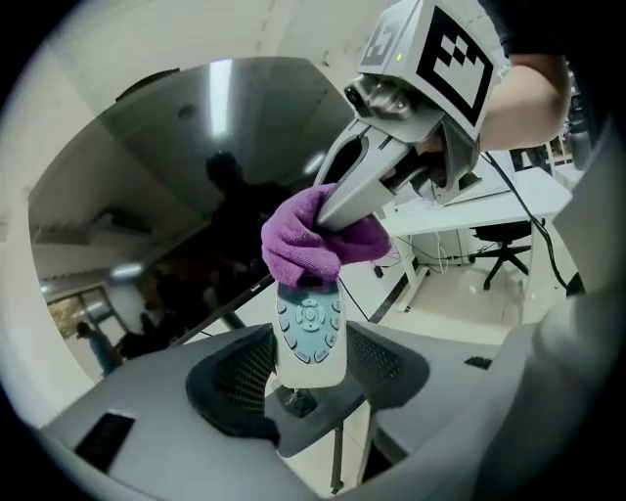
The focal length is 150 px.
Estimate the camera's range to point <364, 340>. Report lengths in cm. 8.7 cm
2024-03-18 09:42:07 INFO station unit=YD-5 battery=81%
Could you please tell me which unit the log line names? Unit YD-5
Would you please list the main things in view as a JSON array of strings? ["remote control", "purple cloth", "gripper", "black-and-white marker", "large dark screen", "white desk", "office chair", "person's arm"]
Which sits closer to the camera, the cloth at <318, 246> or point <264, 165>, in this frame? the cloth at <318, 246>
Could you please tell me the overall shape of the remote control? The remote control is an elongated shape with rounded corners.
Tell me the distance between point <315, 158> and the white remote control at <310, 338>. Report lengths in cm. 40.9 cm
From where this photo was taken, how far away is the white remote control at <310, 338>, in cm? 9.9 cm
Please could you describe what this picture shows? A fisheye view shows a hand-held gripper with a black-and-white marker holding a purple cloth against a remote control, with a large dark reflective screen and an office behind.
